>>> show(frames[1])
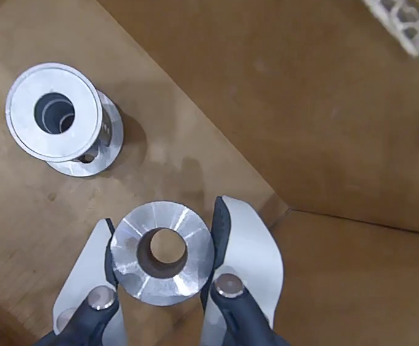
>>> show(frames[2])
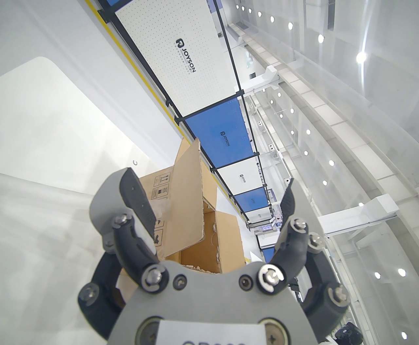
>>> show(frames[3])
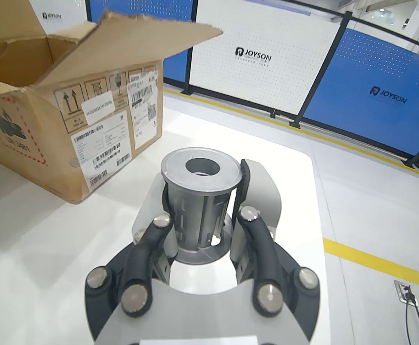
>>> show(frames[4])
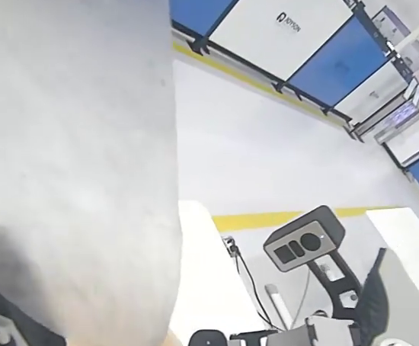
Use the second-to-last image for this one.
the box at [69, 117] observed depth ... 198 millimetres.
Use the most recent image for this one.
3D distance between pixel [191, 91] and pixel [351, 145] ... 3063 millimetres.
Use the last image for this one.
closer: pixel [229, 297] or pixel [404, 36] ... Pixel [229, 297].
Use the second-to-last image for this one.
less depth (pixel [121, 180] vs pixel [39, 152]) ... Pixel [39, 152].
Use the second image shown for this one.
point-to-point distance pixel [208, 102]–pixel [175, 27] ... 1040 millimetres.
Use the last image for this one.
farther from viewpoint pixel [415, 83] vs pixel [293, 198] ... Pixel [415, 83].
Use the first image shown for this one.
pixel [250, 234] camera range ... 99 millimetres.
